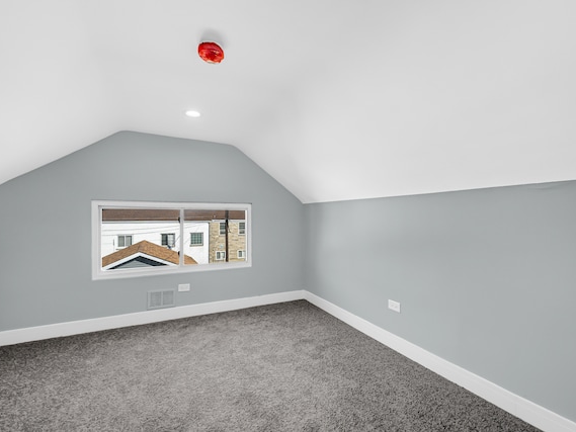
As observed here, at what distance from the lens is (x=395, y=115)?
6.52 feet

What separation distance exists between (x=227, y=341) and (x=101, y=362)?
117 centimetres

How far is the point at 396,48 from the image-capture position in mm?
1515

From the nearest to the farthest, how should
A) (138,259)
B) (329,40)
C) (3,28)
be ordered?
(3,28), (329,40), (138,259)

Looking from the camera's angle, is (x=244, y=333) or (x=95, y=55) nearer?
(x=95, y=55)

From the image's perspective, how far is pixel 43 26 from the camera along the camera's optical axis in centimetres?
121

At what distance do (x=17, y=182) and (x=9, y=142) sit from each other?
47.4 inches

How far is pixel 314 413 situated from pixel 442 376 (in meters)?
1.20

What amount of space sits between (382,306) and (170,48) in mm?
2964

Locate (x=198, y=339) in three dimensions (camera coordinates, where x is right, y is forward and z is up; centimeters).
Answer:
(-98, 306, -135)

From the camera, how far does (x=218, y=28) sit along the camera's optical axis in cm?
152

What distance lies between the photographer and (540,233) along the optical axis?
1.88 meters

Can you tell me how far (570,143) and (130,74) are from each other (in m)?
2.74

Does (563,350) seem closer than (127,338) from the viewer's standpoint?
Yes

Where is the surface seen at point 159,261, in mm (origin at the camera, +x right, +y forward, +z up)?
(-1747, 3773, -615)

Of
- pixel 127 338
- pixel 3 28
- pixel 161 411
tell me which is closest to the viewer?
pixel 3 28

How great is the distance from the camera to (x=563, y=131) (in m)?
1.52

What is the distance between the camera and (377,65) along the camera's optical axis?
5.50 ft

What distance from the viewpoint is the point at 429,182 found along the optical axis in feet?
8.10

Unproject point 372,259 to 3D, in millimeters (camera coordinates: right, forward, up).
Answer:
(933, 3219, -485)

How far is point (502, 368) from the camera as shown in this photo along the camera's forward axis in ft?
6.80

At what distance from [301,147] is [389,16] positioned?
1.74 meters

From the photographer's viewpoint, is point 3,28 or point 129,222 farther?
point 129,222
